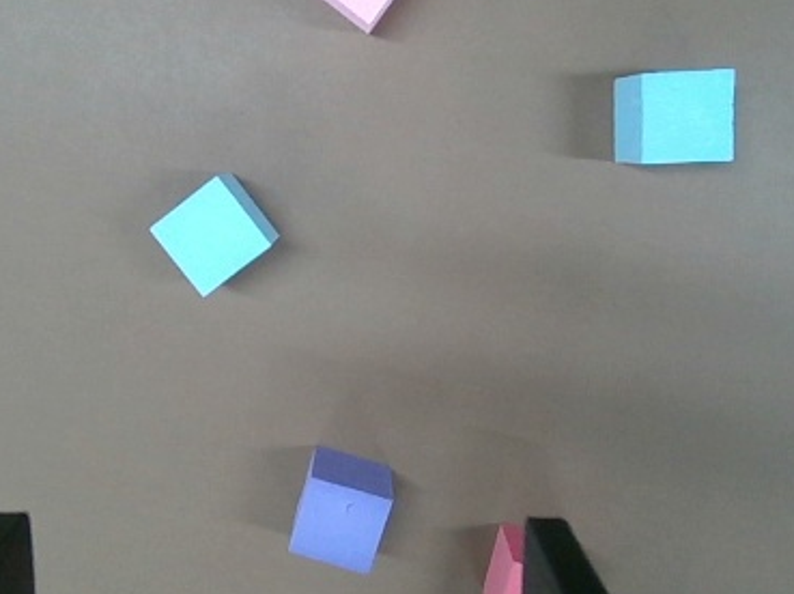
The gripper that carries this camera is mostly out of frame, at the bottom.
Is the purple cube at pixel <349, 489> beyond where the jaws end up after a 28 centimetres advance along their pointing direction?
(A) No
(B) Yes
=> (B)
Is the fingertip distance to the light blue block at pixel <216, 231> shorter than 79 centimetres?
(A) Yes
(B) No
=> (A)
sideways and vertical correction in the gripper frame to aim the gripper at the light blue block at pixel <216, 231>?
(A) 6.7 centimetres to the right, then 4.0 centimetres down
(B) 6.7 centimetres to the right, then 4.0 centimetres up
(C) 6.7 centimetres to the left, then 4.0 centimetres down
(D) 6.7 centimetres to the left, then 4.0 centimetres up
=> (D)
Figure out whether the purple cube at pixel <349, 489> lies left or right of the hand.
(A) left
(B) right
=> (B)
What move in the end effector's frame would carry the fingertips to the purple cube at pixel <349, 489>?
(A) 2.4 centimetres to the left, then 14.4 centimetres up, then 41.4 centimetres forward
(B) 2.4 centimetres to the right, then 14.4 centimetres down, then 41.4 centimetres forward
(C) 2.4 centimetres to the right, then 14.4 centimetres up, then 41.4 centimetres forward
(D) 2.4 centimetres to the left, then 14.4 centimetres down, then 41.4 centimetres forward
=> (B)
